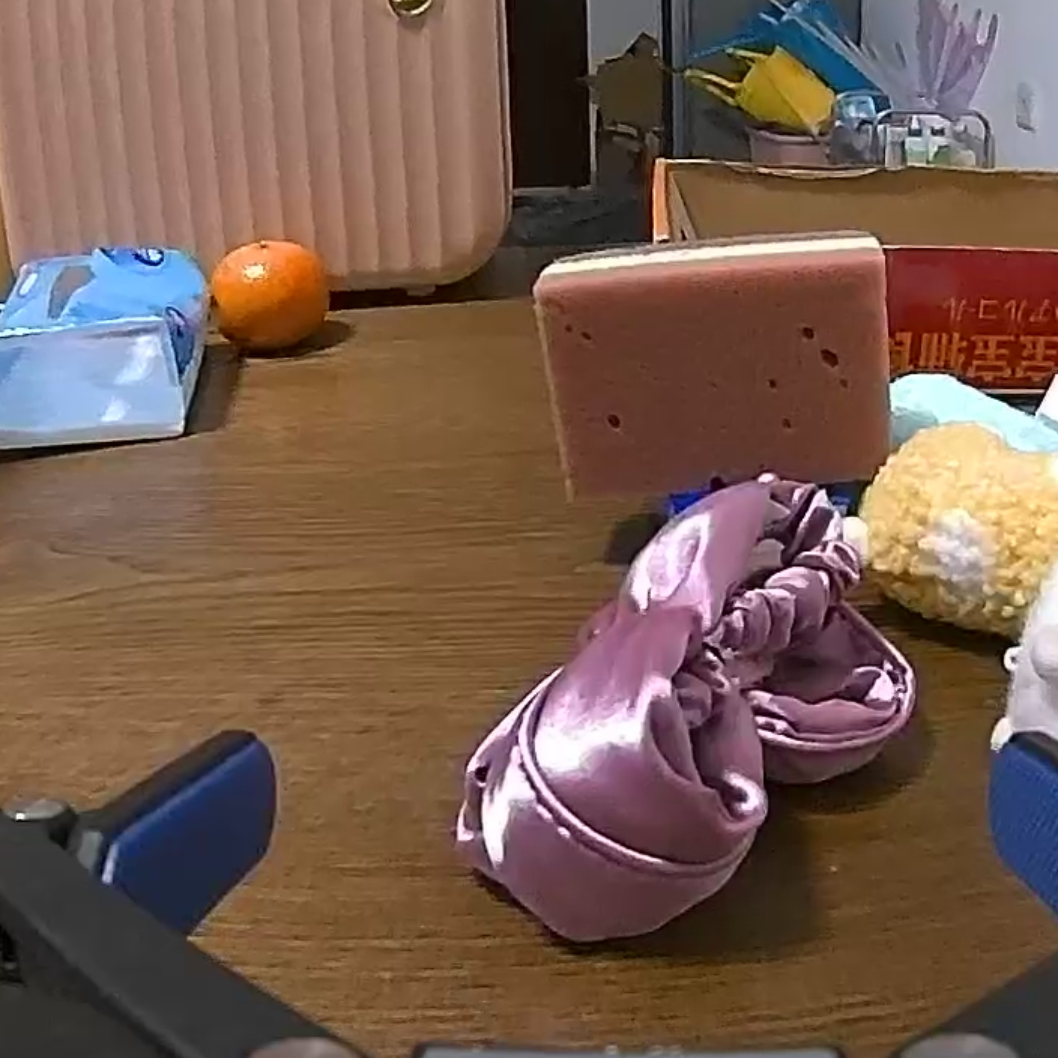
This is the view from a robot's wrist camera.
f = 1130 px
the satin cloth seen at (729,672) is the destination; in depth from the camera, the cardboard box seen at (1021,278) goes closer
With the pink ribbed suitcase seen at (253,54) as reference, camera depth of the satin cloth seen at (729,672): closer.
If the cardboard box seen at (1021,278) were picked up and set down at the pink ribbed suitcase seen at (253,54), it would have traveled across the image to the left.
Relative to the blue tissue pack seen at (95,340), the pink ribbed suitcase seen at (253,54) is, in the camera's directions, 18 millimetres to the right, 171 millimetres up and 128 millimetres forward.
The photo shows the satin cloth seen at (729,672), relative to the blue tissue pack seen at (95,340), on the right.
the on-screen vertical direction for getting the cardboard box seen at (1021,278) to the pink ribbed suitcase seen at (253,54) is up
